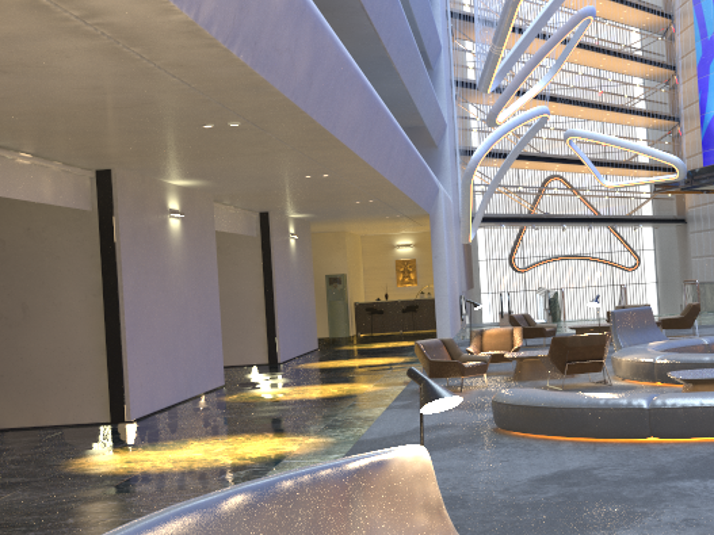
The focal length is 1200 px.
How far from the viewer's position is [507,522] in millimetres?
8000

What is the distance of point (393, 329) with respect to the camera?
39.6m

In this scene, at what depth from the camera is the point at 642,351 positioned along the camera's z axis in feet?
56.0

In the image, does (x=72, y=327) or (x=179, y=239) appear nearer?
(x=72, y=327)

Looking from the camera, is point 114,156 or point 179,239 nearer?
point 114,156

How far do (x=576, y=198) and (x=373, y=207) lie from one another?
80.3ft

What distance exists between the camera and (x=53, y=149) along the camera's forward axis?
14.4 meters

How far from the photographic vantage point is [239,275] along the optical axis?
2748cm

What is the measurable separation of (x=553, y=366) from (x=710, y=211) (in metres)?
40.5

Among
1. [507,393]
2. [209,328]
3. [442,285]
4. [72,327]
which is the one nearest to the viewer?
[507,393]

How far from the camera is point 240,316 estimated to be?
27464 mm

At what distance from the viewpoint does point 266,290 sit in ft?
89.8

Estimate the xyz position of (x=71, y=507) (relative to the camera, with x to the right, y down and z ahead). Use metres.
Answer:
(-2.31, 1.96, 10.09)

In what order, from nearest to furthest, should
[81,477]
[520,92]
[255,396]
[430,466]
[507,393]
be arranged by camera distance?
[430,466] < [81,477] < [507,393] < [255,396] < [520,92]

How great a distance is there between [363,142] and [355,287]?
24.9 meters

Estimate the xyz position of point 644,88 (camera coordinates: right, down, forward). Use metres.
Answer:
(13.78, -8.60, 56.66)

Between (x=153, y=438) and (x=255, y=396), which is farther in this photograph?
(x=255, y=396)

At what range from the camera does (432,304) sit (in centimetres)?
3940

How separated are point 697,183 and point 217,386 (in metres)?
21.8

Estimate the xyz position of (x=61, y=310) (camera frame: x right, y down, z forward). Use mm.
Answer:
(-3969, 586, 16745)

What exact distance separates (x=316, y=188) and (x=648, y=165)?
37485 mm

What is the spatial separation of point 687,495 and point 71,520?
4.66m

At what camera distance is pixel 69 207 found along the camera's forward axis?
16.7 metres
